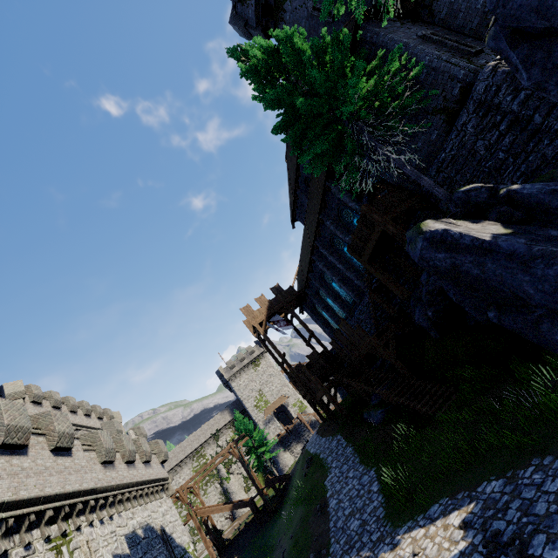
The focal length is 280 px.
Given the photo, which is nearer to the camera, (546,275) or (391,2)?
(546,275)

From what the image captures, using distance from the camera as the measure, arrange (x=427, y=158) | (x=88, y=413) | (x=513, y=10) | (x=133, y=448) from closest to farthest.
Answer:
(x=513, y=10) < (x=427, y=158) < (x=133, y=448) < (x=88, y=413)

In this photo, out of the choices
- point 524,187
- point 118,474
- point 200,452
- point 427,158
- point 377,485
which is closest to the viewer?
point 524,187

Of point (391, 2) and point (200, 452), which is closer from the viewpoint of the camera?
point (391, 2)

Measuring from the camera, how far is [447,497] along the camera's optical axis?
8.09 m

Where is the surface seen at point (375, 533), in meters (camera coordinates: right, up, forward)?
(3.28, -8.64, 9.48)

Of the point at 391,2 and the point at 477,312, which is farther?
the point at 477,312

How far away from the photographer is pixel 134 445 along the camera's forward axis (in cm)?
2120

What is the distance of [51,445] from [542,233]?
2009 centimetres

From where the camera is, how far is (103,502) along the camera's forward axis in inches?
556

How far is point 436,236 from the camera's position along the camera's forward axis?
28.5 ft

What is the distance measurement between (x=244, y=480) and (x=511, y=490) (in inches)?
2207

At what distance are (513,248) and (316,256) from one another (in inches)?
717

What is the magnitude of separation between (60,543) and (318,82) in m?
20.2

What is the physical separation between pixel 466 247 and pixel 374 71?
28.2 feet

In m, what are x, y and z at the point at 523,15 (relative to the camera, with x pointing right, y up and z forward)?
(5.72, 6.17, 6.53)

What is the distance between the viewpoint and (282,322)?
28984mm

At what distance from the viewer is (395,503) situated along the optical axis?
1002 centimetres

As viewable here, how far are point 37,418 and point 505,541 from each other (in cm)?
1773

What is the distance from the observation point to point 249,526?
2981cm

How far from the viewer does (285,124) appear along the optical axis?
41.7ft

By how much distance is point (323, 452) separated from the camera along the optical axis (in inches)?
776

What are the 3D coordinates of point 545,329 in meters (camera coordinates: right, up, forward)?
(7.39, -1.39, 7.74)
